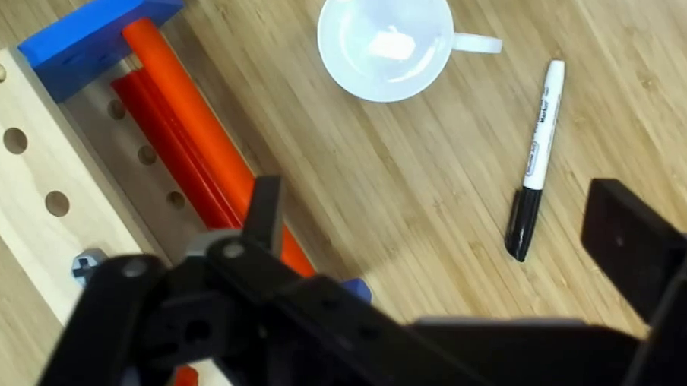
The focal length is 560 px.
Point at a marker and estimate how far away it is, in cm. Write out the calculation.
Location: (544, 137)
Opposite edges: (514, 258), (556, 59)
Size in the image = √((556 - 514)² + (258 - 59)²) = 203 px
Real size ≈ 13.8 cm
Depth = focal length · real size / size in the image = 560 · 13.8 / 203 = 38.1 cm
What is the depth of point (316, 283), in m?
0.10
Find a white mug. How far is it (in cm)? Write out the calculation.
Location: (379, 35)
Opposite edges: (324, 64), (446, 1)
Size in the image = √((446 - 324)² + (64 - 1)²) = 137 px
Real size ≈ 7.2 cm
Depth = focal length · real size / size in the image = 560 · 7.2 / 137 = 29.4 cm
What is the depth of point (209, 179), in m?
0.40
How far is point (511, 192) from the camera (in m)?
0.39
